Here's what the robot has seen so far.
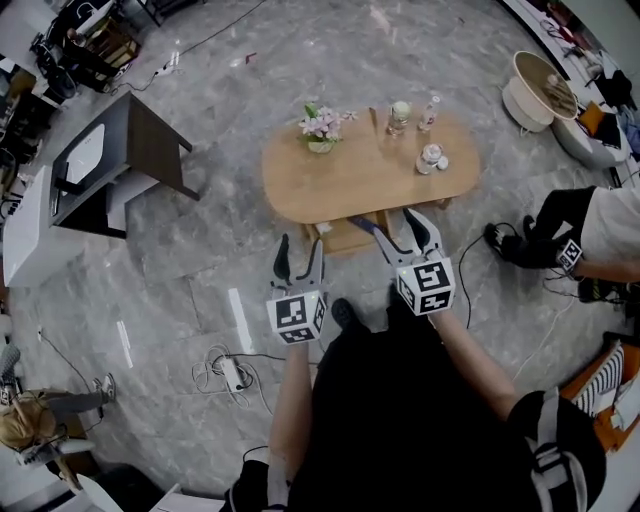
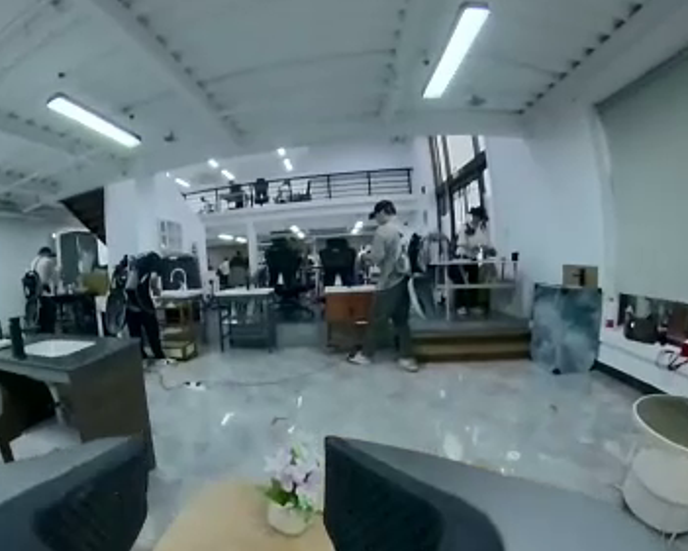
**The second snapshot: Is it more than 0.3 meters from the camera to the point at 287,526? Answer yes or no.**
Yes.

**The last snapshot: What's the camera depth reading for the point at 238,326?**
3.73 meters.

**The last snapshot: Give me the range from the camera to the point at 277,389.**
2.42 meters.

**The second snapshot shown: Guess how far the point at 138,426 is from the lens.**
1.08 meters.

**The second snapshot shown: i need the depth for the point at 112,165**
3.32 meters.

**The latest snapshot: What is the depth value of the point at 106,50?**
1.49 meters.

